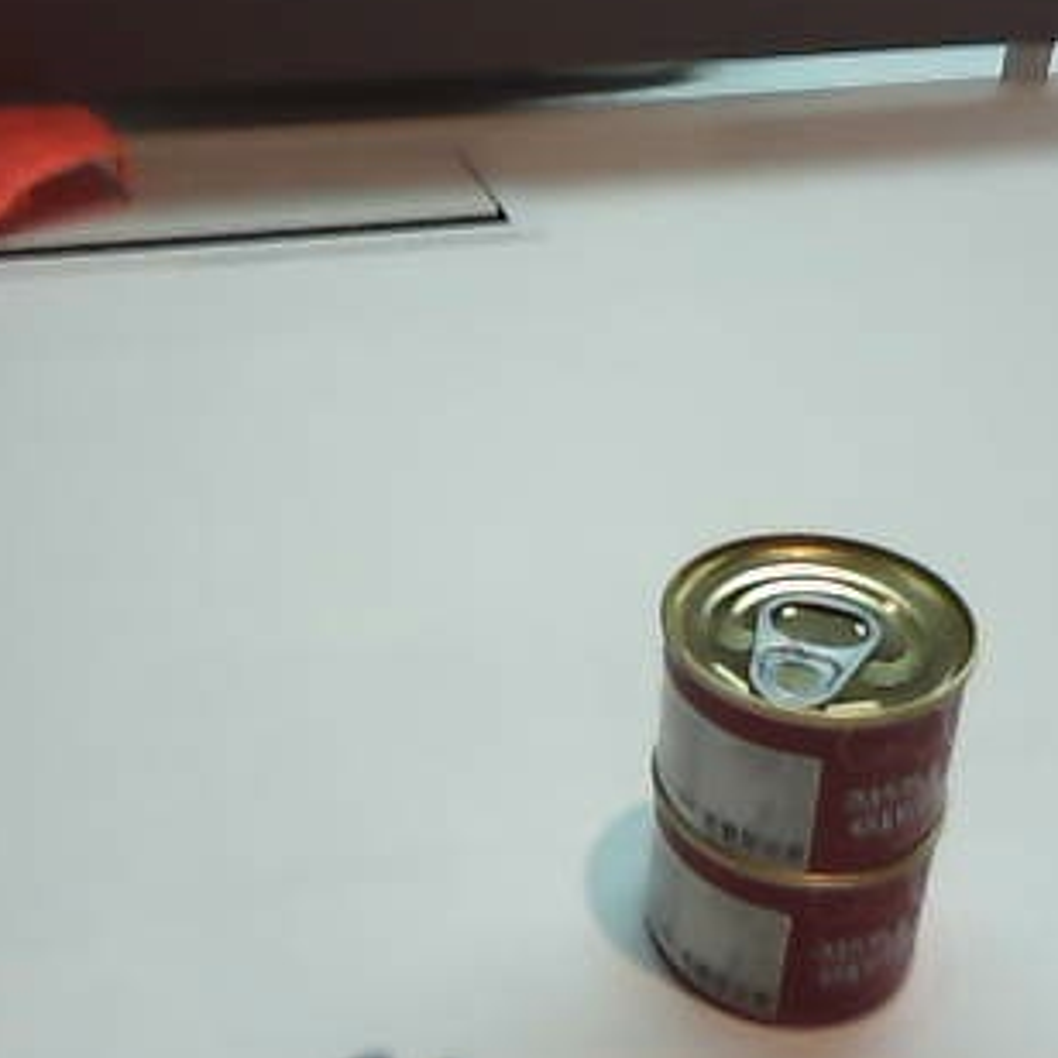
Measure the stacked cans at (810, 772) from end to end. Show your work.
Real span ≈ 8.9 cm
Endpoints: (796, 1026), (824, 536)
Span in pixels = sqrt((824 - 796)^2 + (1026 - 536)^2) = 491 px
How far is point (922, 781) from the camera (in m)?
0.258
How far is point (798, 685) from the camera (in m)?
0.254
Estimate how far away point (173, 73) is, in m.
0.687
